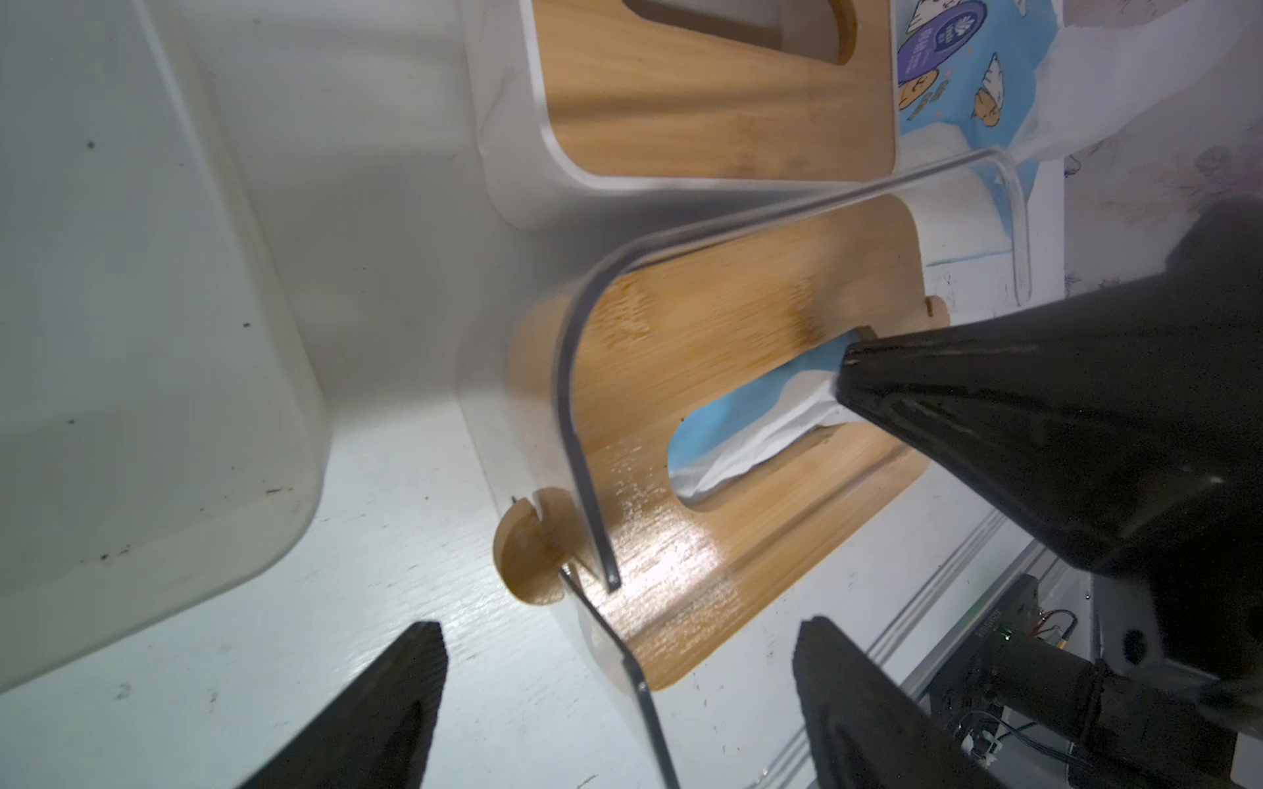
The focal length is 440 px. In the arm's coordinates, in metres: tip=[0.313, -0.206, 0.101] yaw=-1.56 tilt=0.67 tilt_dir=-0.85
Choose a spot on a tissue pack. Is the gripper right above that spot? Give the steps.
Tissue pack: at (983, 103)
Spot straight below the gripper: (502, 515)
Gap right in the picture ≈ 0.236 m
Gap up in the picture ≈ 0.181 m
Picture right, in the arm's axes = (cos(yaw), sin(yaw)) = (cos(-1.56), sin(-1.56)) = (0.011, -1.000)
Picture up, in the arm's axes = (-sin(yaw), cos(yaw)) = (1.000, 0.011)
Move = gap right * picture right + gap up * picture up = 0.236 * (0.011, -1.000) + 0.181 * (1.000, 0.011) = (0.184, -0.234) m
Goal = tip + move = (0.313, -0.206) + (0.184, -0.234) = (0.497, -0.440) m
Length of the move = sqrt(0.184^2 + (-0.234)^2) = 0.298 m
Lined up (within 0.02 m)? 0.298 >= 0.02, so no
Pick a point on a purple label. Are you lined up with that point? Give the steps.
Purple label: at (935, 49)
Spot straight below the gripper: (502, 515)
Gap right in the picture ≈ 0.243 m
Gap up in the picture ≈ 0.224 m
Picture right, in the arm's axes = (cos(yaw), sin(yaw)) = (cos(-1.56), sin(-1.56)) = (0.011, -1.000)
Picture up, in the arm's axes = (-sin(yaw), cos(yaw)) = (1.000, 0.011)
Move = gap right * picture right + gap up * picture up = 0.243 * (0.011, -1.000) + 0.224 * (1.000, 0.011) = (0.227, -0.241) m
Goal = tip + move = (0.313, -0.206) + (0.227, -0.241) = (0.540, -0.447) m
Length of the move = sqrt(0.227^2 + (-0.241)^2) = 0.331 m
Lined up (within 0.02 m)? 0.331 >= 0.02, so no
